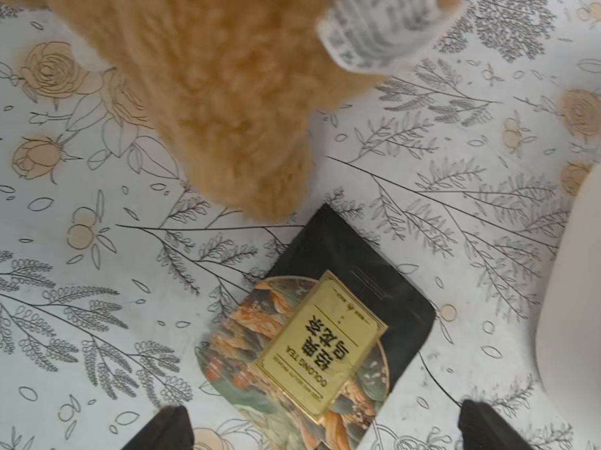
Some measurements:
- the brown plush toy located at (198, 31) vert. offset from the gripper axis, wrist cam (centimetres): up: 8.6
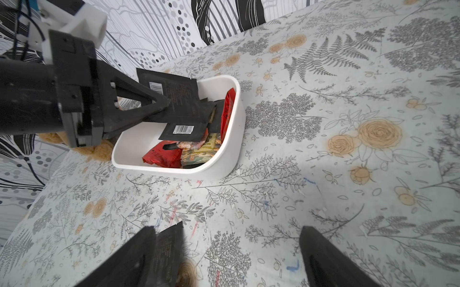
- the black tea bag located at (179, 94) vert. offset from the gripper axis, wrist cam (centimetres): up: 4.0
